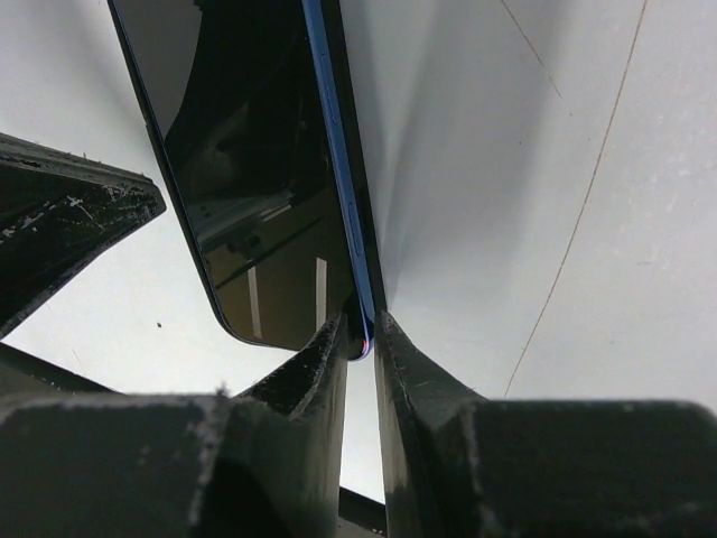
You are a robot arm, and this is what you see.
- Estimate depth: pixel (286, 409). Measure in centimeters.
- 6.9 cm
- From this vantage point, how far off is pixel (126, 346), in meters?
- 0.244 m
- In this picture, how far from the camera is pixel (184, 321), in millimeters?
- 215 mm
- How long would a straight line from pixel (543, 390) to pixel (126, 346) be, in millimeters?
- 217 mm
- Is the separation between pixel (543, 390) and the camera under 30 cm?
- Yes
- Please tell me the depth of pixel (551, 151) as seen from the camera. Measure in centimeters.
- 12.4 cm
